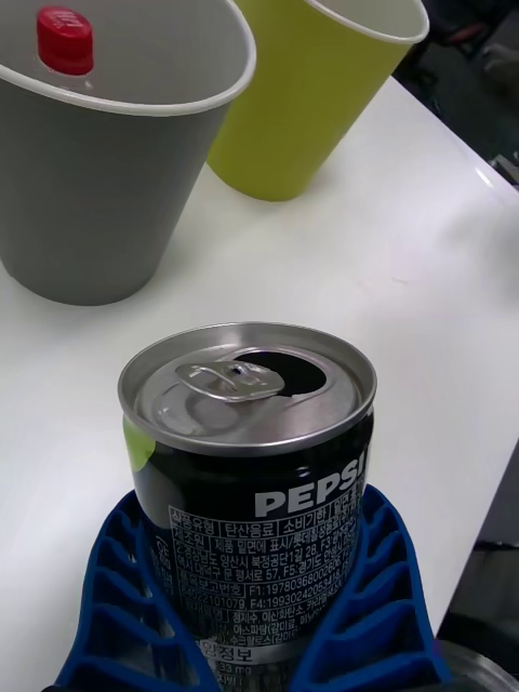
The spot at pixel column 495, row 55 is farther from the camera than the spot at pixel column 283, row 197 by 264.2 centimeters.
Seen from the camera, the spot at pixel column 492, row 158 lies at a depth of 278.6 centimeters.
The spot at pixel column 230, row 67 sits 30.8 centimeters from the camera.
The spot at pixel column 403, row 397 lies at roughly 48.6 centimeters from the camera.
The spot at pixel column 310, row 180 has a depth from the camera of 55.9 centimeters.
Going straight from the spot at pixel column 495, row 55 to the spot at pixel column 283, row 197 covers 376.8 centimeters.
